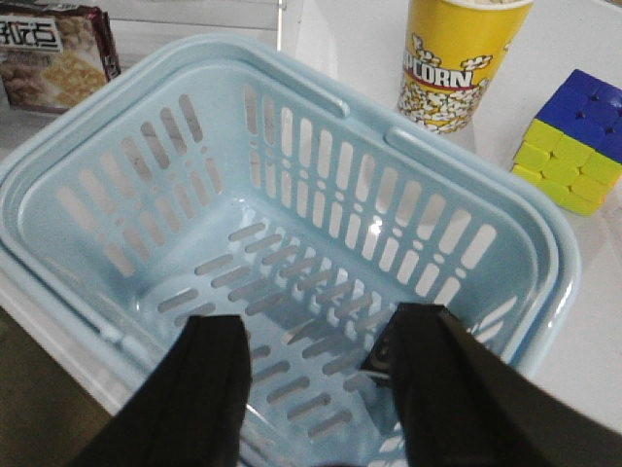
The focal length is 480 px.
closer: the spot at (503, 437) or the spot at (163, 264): spot at (503, 437)
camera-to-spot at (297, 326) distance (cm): 42.7
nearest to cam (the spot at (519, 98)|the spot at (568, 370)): spot at (568, 370)
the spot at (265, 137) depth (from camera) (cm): 41.0
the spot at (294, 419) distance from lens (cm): 38.7
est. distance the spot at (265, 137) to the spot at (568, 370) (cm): 32.9
